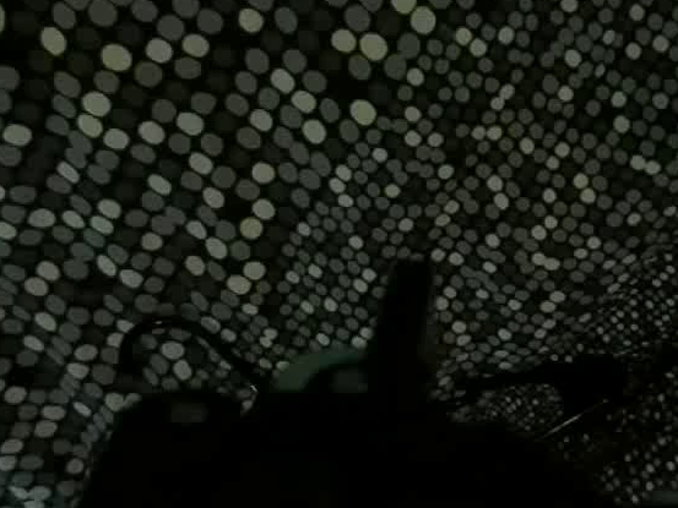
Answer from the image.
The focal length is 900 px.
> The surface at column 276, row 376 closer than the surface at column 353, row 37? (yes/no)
No
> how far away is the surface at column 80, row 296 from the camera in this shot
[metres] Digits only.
0.542
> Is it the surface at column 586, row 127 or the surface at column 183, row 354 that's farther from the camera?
surface at column 183, row 354
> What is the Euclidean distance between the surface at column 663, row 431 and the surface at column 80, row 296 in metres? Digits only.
0.338
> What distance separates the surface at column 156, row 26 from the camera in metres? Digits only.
0.441
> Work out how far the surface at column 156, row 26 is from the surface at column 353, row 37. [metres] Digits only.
0.092
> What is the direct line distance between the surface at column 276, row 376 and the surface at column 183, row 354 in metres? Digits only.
0.055
